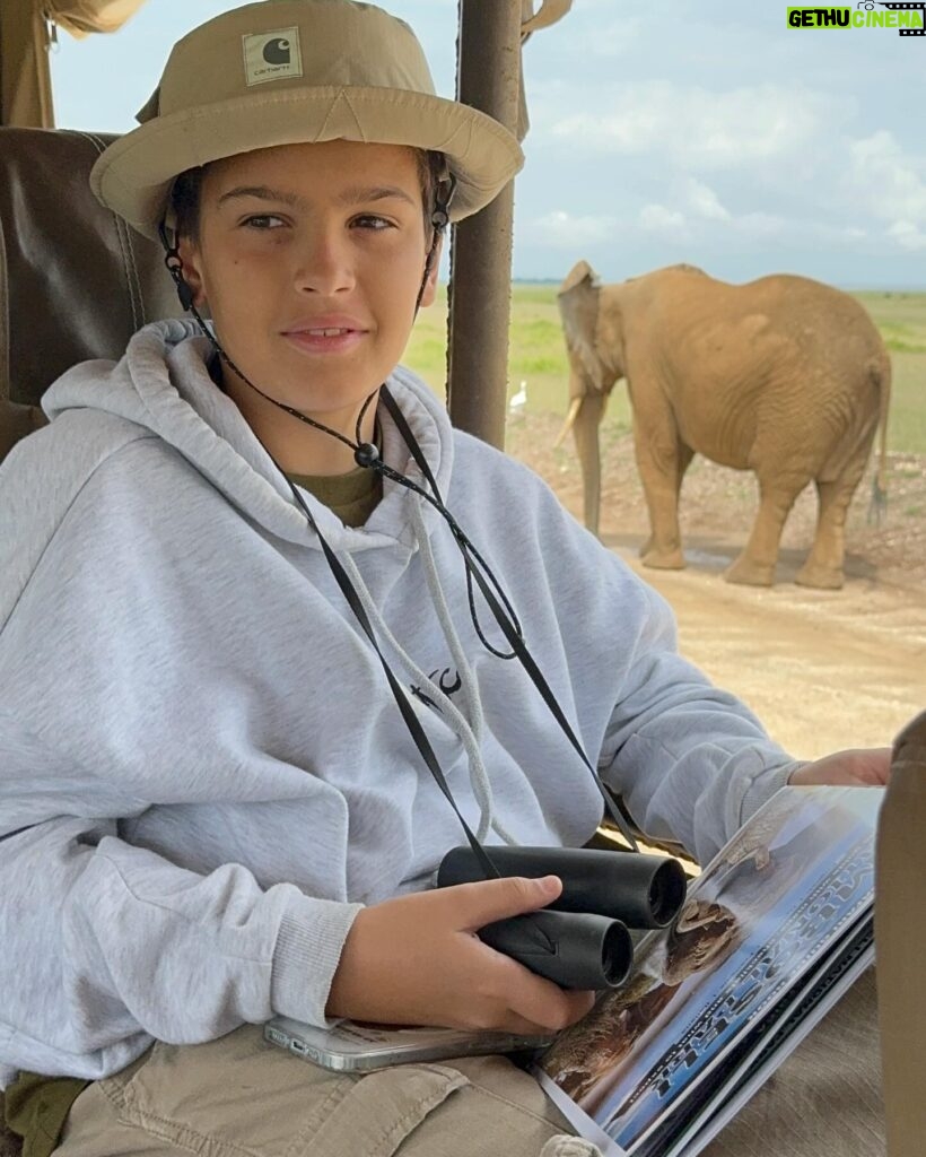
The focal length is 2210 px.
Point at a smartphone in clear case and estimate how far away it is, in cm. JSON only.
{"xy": [389, 1044], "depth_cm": 113.9}
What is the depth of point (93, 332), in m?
1.541
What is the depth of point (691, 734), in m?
1.453
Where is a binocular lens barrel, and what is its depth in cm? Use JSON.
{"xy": [585, 879], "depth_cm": 119.7}
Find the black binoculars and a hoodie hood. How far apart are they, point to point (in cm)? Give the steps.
Black binoculars: pixel (578, 910), depth ≈ 120.1 cm
Hoodie hood: pixel (233, 445), depth ≈ 129.8 cm
Offset across the image ≈ 32.6 cm
Depth offset = 129.8 - 120.1 = 9.7 cm
Straight-line distance = √(offset across the image² + depth offset²) = √(32.6² + 9.7²) = 34.0 cm
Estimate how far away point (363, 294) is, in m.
1.314
